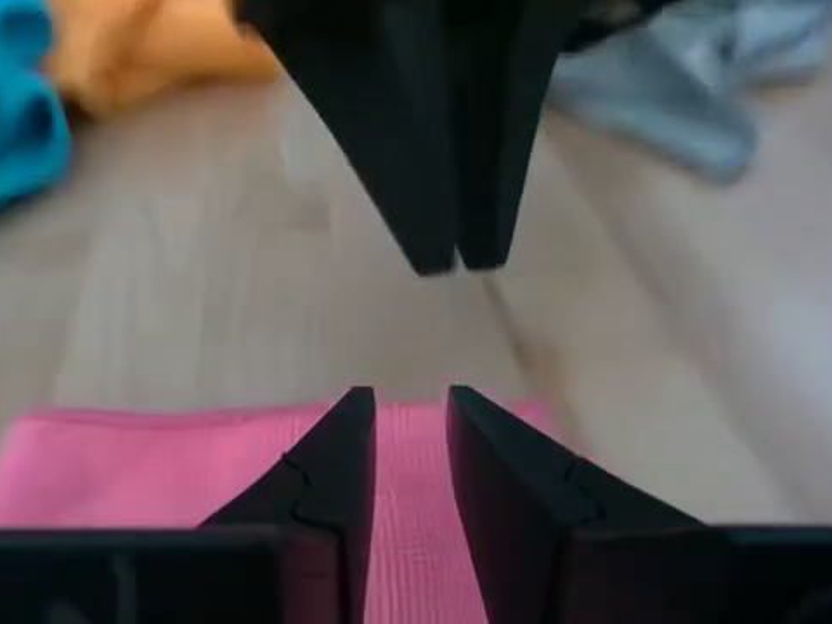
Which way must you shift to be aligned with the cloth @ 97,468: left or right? Left.
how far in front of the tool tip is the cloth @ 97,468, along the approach Approximately 3.5 centimeters.
